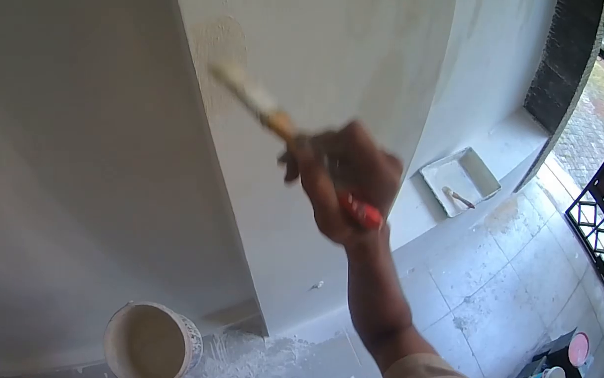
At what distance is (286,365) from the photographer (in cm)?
139.9

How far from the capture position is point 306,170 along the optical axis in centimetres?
19.9

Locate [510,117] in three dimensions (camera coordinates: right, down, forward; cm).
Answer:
(145.5, -42.3, 167.7)

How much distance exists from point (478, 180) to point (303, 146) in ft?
4.850

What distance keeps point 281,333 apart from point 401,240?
79.0cm

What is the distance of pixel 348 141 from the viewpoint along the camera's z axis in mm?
190

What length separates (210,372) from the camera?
4.396ft

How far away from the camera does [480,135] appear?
1.561 meters

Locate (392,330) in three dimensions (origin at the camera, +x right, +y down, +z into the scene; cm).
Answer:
(11.7, 17.2, 33.4)

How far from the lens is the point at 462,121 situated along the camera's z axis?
54.59 inches

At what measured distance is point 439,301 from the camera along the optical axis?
1.620 metres

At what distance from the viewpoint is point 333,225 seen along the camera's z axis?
20.8 centimetres

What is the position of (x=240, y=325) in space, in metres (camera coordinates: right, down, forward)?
(-0.307, 0.758, 1.538)

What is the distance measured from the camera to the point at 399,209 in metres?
1.331
